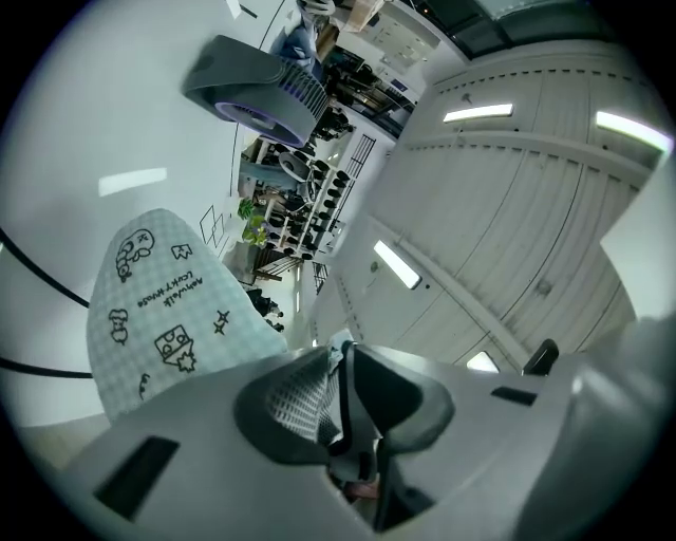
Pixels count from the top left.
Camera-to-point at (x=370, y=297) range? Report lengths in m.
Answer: ~3.0 m
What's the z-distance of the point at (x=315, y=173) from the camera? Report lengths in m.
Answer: ~2.5 m
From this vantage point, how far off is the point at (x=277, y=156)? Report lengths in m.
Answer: ~2.3 m
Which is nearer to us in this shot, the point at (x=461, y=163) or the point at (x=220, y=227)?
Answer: the point at (x=220, y=227)
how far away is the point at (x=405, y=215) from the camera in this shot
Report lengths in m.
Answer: ~2.7 m
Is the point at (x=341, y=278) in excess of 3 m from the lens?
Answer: yep
